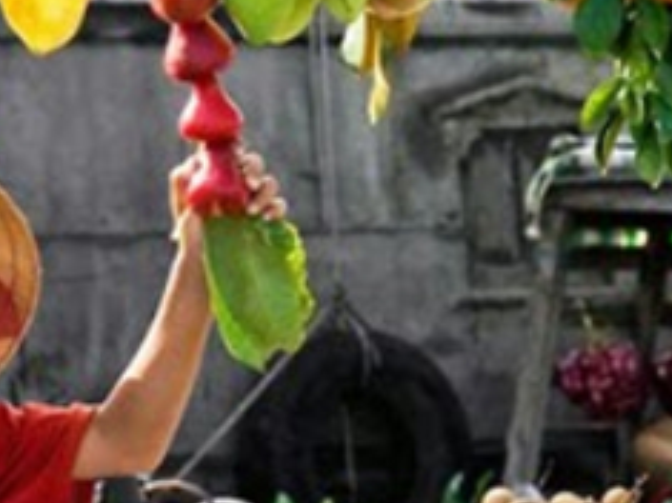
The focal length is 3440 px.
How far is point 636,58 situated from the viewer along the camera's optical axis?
3.68 metres

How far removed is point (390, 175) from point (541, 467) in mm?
1253

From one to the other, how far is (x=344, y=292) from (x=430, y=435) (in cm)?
55

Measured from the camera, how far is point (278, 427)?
10.6m

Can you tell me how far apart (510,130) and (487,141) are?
8 cm

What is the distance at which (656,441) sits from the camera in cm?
995

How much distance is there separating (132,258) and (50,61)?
2.17 ft

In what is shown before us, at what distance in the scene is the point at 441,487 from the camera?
1058cm

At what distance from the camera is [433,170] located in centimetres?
1102

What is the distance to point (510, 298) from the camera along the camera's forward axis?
11135 millimetres

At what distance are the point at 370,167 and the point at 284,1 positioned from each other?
756cm

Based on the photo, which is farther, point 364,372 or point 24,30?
point 364,372

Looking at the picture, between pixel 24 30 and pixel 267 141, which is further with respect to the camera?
pixel 267 141

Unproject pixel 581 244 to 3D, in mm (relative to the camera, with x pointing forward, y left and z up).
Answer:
(10071, -716, 21)

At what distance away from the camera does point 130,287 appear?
10645mm

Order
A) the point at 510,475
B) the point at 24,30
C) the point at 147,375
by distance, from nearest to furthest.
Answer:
the point at 24,30
the point at 147,375
the point at 510,475

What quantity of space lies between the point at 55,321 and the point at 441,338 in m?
1.33

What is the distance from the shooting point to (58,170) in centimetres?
1055

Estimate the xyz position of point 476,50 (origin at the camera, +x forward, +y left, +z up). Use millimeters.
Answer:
(11030, -447, 645)

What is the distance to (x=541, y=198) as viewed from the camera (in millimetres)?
9125

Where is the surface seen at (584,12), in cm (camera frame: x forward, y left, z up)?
(361, -26, 25)

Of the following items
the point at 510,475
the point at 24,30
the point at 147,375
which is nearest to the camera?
the point at 24,30

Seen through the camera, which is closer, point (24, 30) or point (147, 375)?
point (24, 30)
